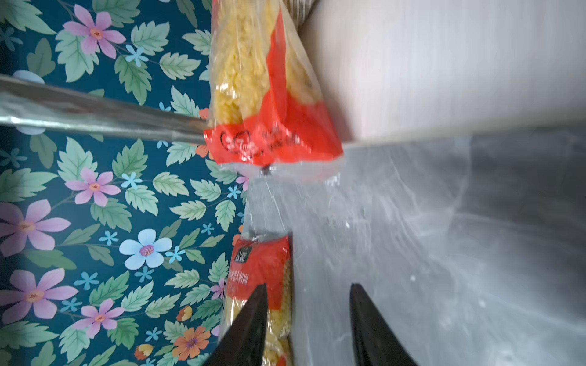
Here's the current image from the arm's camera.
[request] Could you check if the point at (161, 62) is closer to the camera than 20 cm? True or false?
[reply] false
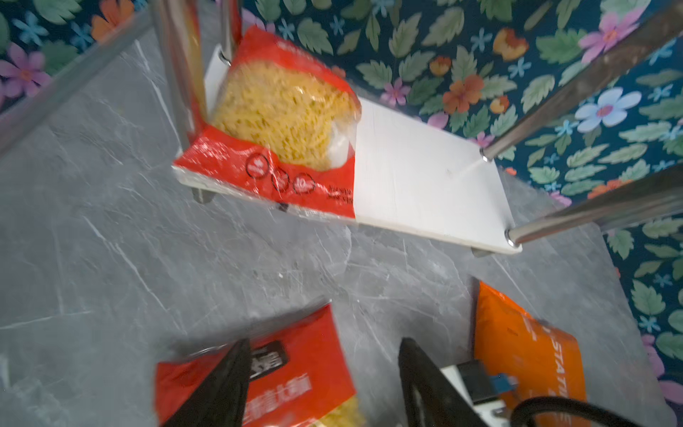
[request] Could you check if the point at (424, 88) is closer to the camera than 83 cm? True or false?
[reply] true
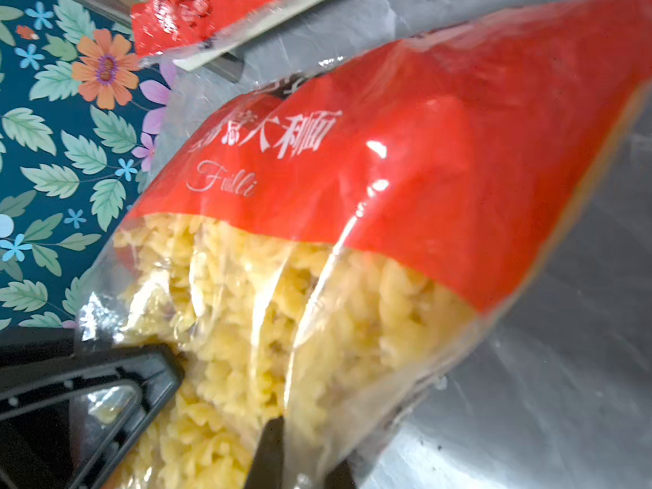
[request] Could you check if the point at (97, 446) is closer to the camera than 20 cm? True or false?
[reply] true
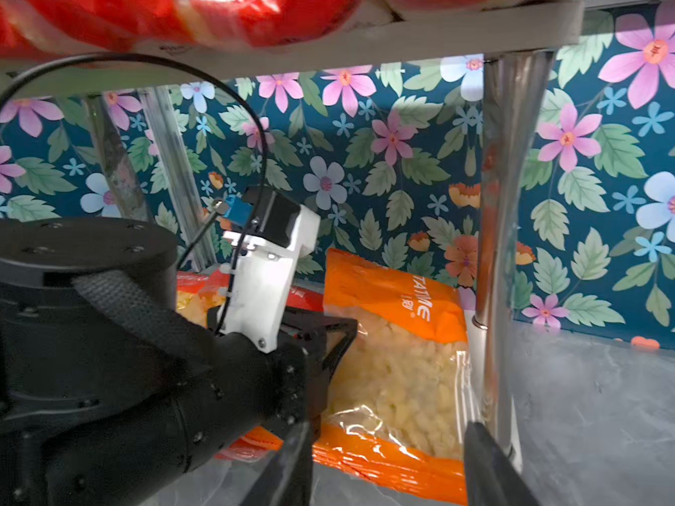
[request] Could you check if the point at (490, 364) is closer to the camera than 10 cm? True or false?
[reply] false
